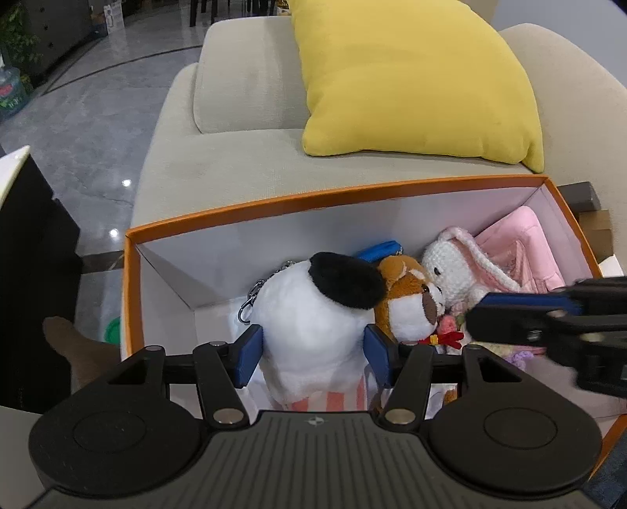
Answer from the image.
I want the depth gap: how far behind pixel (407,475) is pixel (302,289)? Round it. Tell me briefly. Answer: by 10 cm
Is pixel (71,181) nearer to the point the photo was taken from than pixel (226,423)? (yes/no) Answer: no
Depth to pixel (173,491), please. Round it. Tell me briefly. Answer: Pixel (173,491) sits about 4 cm away.
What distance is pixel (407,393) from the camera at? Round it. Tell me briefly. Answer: Close to 7 cm.
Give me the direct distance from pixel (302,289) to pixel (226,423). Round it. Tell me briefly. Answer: Straight line: 9 cm.
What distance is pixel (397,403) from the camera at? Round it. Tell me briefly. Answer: 7 cm.
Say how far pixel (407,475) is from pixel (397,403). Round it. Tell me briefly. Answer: roughly 2 cm
